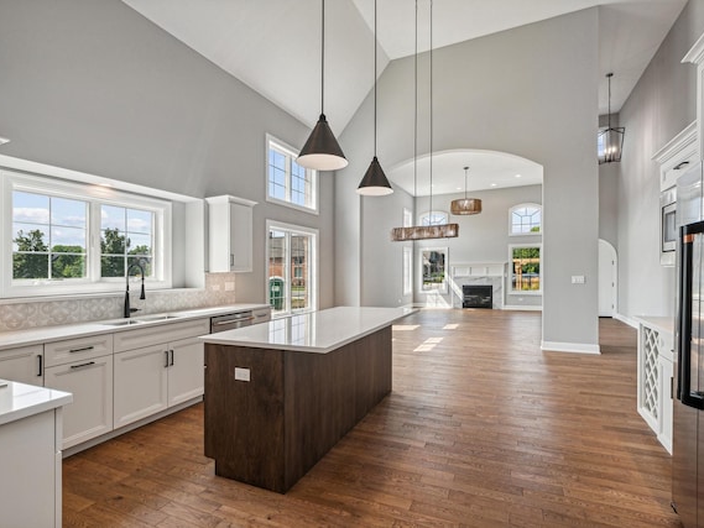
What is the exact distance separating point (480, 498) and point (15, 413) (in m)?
2.23

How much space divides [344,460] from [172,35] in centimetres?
466

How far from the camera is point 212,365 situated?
7.88 feet

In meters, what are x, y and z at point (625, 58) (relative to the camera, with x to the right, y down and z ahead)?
(5.33, -4.00, 6.97)

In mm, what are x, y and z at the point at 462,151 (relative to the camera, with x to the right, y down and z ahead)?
(2007, -2043, 6593)

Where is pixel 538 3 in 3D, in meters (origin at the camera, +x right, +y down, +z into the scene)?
(2.87, -4.00, 5.52)

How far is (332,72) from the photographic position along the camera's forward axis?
243 inches

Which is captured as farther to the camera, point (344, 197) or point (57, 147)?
point (344, 197)

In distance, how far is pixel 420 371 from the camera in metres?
4.71

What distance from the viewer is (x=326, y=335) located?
7.97ft

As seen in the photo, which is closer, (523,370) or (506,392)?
(506,392)

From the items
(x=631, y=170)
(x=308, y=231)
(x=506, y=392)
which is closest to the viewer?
(x=506, y=392)

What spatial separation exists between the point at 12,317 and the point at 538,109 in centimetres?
708

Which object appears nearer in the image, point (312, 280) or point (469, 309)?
point (312, 280)

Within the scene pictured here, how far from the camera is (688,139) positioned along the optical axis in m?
4.38

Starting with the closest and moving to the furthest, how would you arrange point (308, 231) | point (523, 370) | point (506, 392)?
point (506, 392) < point (523, 370) < point (308, 231)

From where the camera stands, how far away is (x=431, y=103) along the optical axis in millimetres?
6771

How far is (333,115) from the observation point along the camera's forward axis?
7.01 m

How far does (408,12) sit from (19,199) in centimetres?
566

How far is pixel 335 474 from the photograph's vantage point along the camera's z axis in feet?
7.81

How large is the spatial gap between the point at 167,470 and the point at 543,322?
561 cm

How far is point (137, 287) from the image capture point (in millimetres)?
3947

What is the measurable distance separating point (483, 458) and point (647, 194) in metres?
7.13
